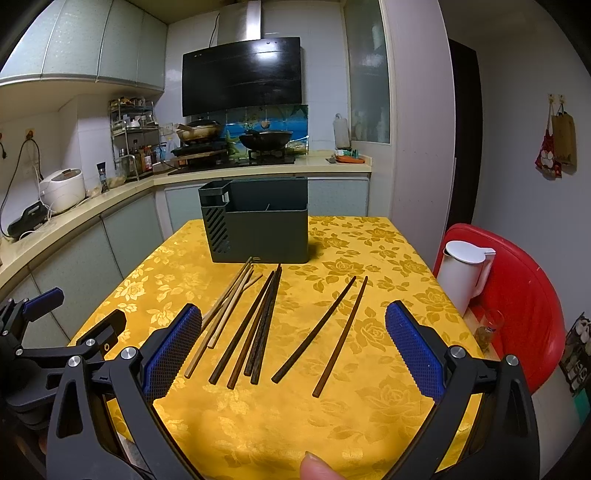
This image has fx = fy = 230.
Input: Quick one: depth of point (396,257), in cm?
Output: ~46.3 cm
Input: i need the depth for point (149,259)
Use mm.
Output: ~486 mm
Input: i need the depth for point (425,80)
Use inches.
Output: ~24.3 in
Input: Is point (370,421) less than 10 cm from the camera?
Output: no
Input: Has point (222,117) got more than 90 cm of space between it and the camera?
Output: yes
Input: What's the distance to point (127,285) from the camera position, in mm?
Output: ~385 mm
